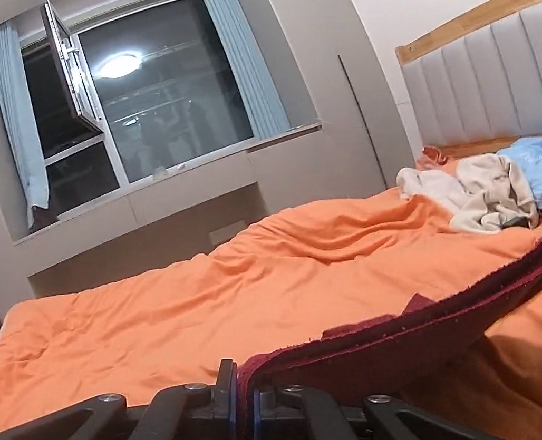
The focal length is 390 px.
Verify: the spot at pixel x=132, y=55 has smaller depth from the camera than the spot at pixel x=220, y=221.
no

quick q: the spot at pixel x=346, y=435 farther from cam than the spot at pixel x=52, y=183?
no

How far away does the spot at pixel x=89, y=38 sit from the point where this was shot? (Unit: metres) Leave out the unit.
2.56

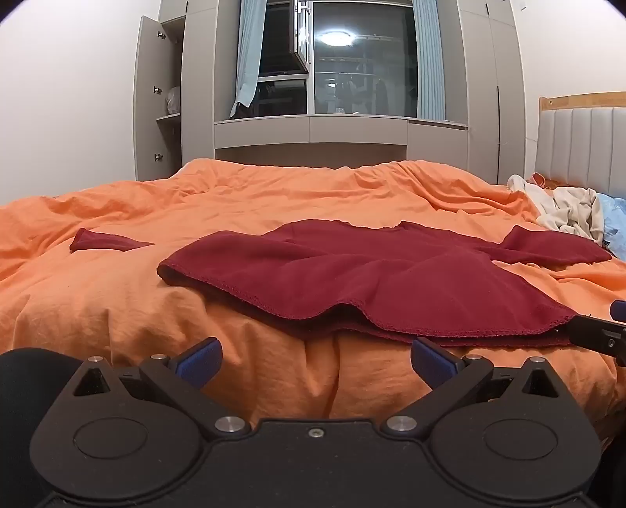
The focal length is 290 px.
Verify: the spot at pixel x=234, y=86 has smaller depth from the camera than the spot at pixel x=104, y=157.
no

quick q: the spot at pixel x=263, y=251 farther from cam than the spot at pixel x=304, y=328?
yes

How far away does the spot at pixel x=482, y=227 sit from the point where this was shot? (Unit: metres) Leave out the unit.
0.65

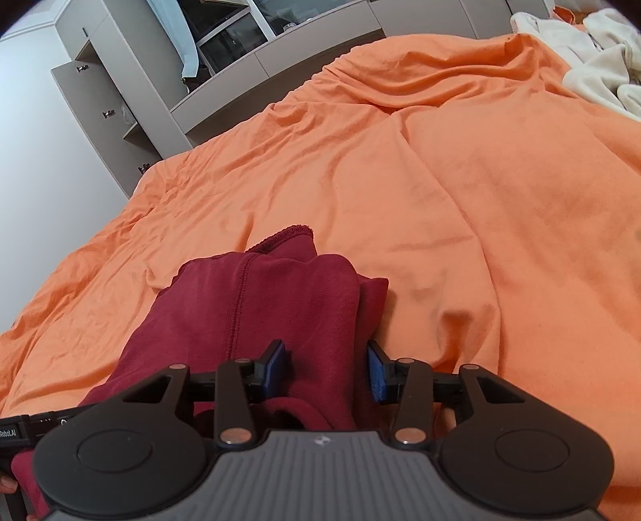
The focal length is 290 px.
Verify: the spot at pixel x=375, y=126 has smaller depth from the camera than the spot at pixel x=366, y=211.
no

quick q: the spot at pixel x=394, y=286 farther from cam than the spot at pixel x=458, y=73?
no

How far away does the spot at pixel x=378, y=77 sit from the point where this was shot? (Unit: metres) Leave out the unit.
0.54

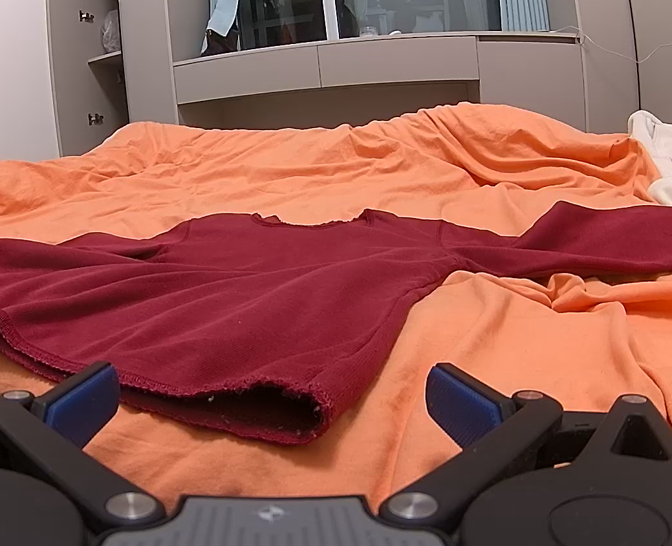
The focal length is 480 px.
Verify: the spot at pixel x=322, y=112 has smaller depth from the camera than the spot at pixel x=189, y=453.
no

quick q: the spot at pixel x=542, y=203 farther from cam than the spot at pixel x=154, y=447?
yes

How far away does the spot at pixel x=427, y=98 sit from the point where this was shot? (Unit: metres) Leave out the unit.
1.96

